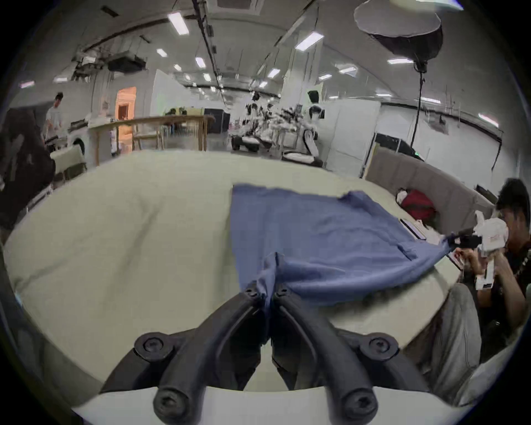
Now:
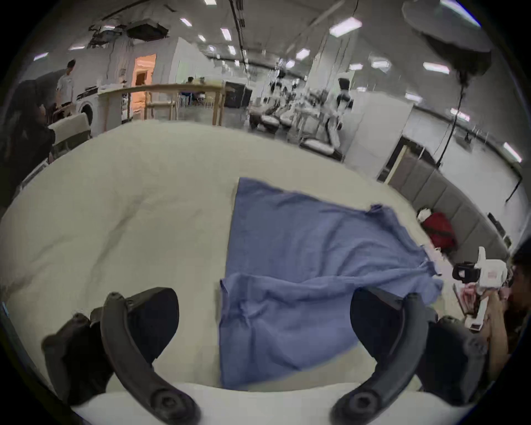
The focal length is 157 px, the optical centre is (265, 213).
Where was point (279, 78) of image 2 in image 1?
[254, 100]
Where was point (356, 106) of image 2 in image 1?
[329, 115]
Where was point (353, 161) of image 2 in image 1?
[334, 167]
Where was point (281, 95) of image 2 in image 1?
[258, 116]
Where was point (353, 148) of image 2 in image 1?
[332, 154]
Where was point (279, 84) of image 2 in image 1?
[254, 105]
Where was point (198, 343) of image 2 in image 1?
[221, 274]
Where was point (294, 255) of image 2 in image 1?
[280, 224]
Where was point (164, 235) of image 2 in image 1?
[187, 219]
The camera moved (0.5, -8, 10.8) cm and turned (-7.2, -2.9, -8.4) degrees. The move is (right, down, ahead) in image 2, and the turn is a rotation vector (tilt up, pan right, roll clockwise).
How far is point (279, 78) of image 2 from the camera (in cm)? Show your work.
Same point in image 1: (254, 100)
Lens distortion: too large to triangulate
Depth ≈ 263.6 cm
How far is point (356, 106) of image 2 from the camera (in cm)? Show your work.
Same point in image 1: (329, 115)
Lens distortion: too large to triangulate
Depth ≈ 251.7 cm
